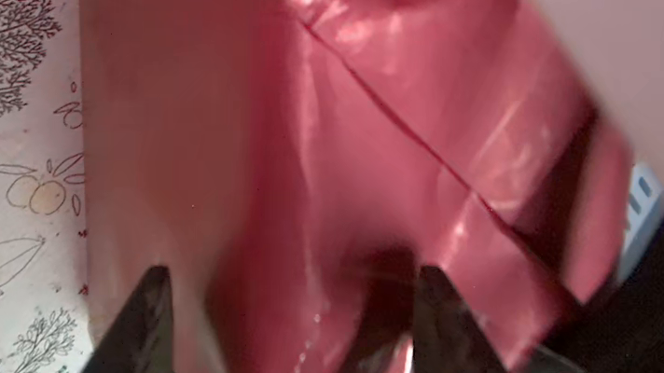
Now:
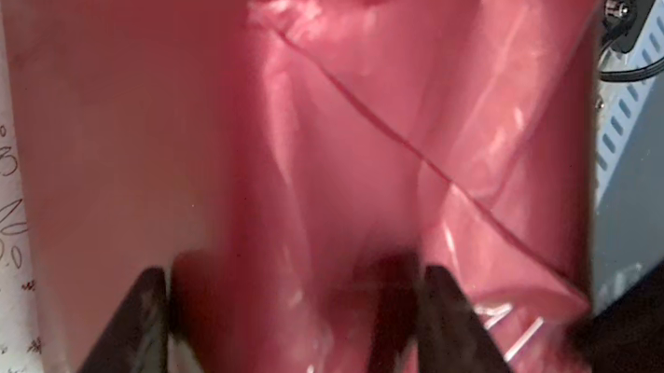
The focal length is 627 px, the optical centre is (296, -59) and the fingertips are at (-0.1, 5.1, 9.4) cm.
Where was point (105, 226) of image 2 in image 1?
[148, 188]
